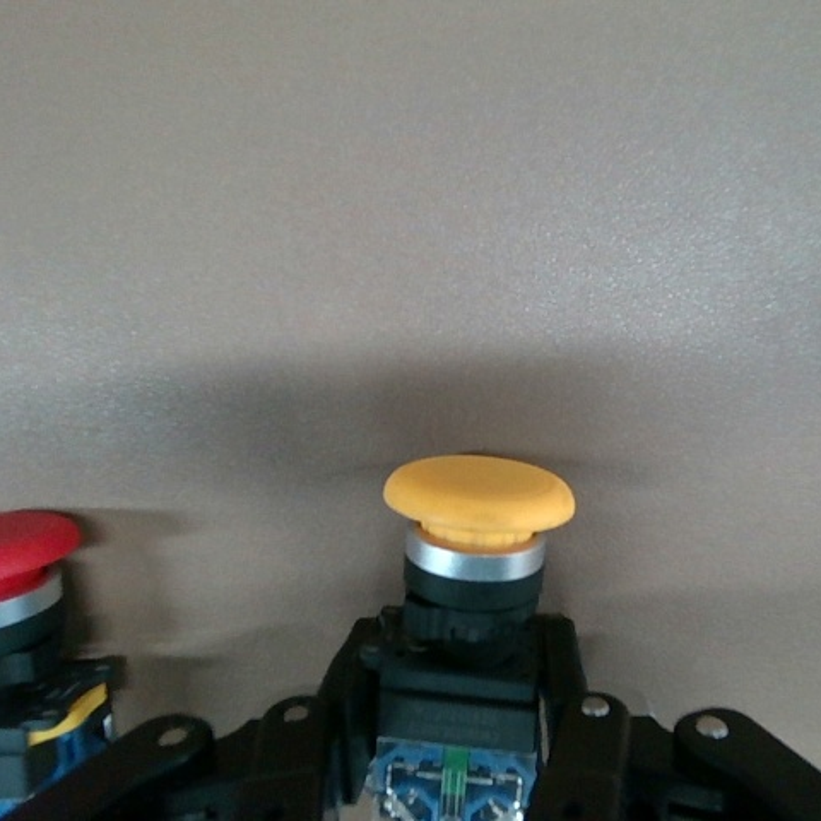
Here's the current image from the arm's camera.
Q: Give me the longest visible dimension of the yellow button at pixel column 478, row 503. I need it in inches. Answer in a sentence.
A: From one end to the other, the yellow button at pixel column 478, row 503 is roughly 1.5 inches.
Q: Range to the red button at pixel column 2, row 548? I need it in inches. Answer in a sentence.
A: The scene depth at the red button at pixel column 2, row 548 is 5.6 inches.
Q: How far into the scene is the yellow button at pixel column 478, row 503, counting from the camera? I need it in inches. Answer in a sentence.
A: The distance from the camera to the yellow button at pixel column 478, row 503 is 5.2 inches.
